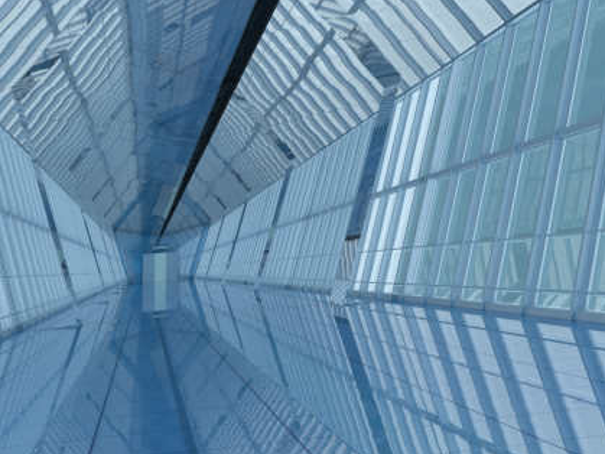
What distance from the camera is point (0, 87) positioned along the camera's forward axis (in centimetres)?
2424

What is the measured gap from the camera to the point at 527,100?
18.7m

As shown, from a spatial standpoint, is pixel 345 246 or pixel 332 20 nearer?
pixel 332 20

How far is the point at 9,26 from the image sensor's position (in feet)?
57.3

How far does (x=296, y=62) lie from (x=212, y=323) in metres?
4.54

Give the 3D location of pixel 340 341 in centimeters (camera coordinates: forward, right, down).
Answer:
(1411, 43, 115)

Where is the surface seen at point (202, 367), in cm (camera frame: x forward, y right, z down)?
(1209, -85, 116)

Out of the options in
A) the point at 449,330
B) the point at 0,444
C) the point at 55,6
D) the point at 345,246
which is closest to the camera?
the point at 0,444

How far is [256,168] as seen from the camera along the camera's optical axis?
45.5 metres

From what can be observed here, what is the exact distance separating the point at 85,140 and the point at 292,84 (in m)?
12.0

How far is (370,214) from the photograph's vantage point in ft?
82.0

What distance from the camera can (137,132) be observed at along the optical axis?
2908 cm

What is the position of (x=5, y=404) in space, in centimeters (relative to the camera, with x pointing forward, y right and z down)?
(1022, -214, 118)

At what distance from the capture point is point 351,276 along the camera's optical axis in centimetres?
2492

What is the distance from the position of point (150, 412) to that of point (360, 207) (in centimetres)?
1747

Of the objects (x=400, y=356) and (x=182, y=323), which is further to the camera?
(x=182, y=323)

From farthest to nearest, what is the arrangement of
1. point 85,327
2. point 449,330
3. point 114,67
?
point 85,327
point 114,67
point 449,330

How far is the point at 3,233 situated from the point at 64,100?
2.65 m

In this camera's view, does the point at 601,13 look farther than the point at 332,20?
Yes

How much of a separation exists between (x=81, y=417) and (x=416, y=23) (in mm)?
10520

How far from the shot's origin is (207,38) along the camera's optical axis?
16.2m

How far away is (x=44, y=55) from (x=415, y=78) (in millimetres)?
8322

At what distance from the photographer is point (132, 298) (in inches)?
1827
